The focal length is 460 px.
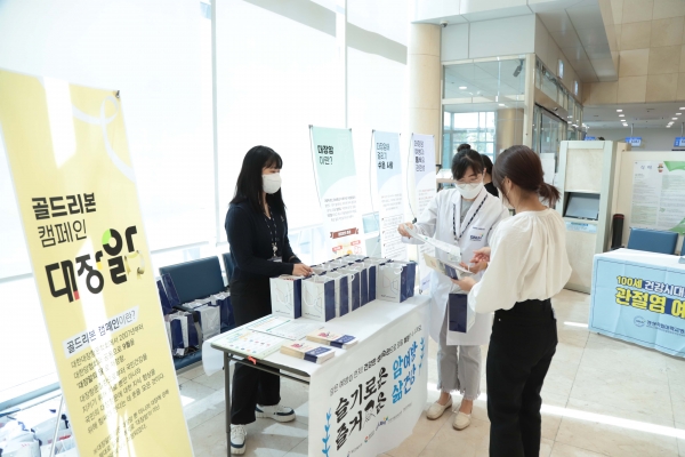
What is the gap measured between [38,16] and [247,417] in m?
2.64

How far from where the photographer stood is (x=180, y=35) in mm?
3617

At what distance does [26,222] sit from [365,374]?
4.88 ft

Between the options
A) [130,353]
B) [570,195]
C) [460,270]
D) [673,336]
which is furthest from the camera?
[570,195]

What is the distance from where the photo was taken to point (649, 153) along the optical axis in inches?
203

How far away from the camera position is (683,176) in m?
5.02

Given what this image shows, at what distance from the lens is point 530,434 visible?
2078 mm

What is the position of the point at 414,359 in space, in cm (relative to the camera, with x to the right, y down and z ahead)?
(42, 75, 262)

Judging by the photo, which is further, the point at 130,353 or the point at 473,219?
the point at 473,219

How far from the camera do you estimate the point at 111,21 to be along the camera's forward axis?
10.2 ft

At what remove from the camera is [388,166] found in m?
4.35

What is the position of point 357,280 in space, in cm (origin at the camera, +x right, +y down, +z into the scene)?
(8, 28, 246)

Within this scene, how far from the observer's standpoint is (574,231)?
552 centimetres

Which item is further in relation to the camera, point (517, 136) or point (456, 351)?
point (517, 136)

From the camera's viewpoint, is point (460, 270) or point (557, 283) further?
point (460, 270)

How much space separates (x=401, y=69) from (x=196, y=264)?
4.39 metres

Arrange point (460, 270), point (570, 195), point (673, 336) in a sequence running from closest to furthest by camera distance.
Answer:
1. point (460, 270)
2. point (673, 336)
3. point (570, 195)

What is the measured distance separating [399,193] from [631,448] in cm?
271

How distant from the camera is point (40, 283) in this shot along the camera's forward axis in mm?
1275

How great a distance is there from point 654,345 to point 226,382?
359 centimetres

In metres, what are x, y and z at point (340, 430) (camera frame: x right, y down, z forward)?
(-0.01, 0.87, 1.98)

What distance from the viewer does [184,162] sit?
3.73 meters

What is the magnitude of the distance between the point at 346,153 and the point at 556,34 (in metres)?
4.96
